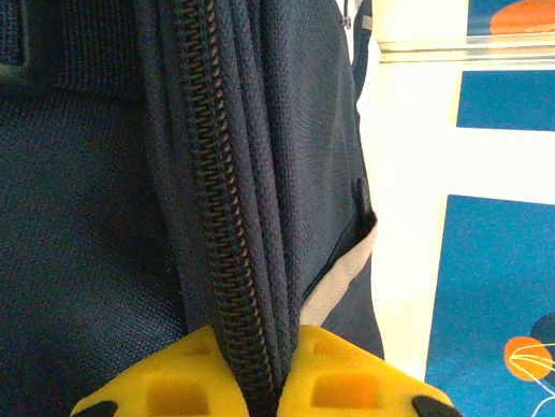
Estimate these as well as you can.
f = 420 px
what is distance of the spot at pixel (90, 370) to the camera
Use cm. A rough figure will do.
9 cm
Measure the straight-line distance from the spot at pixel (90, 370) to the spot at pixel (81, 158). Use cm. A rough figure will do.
5 cm
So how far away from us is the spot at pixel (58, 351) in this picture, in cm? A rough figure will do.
9 cm
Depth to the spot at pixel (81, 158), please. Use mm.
85 mm
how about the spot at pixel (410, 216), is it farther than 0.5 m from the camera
yes
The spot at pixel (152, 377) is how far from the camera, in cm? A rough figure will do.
7 cm
